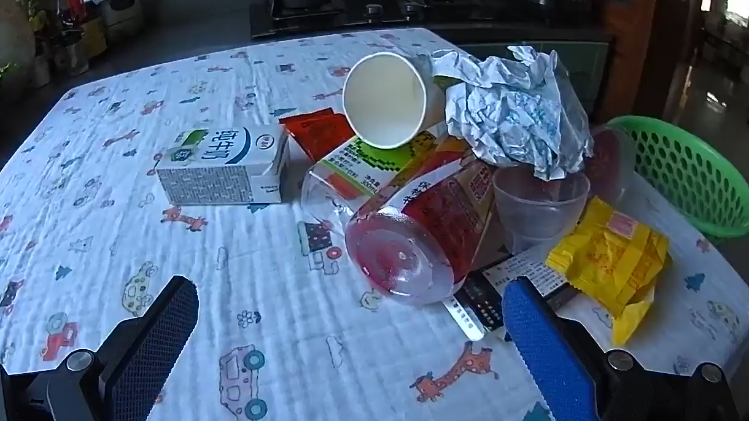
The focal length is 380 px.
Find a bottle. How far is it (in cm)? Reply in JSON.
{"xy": [422, 243], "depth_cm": 18.6}
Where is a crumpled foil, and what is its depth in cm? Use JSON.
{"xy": [517, 112], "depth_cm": 20.9}
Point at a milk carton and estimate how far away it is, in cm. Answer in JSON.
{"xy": [224, 163], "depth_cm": 28.8}
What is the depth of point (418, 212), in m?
0.19
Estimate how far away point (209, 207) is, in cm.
30.9
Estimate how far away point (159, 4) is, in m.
1.06
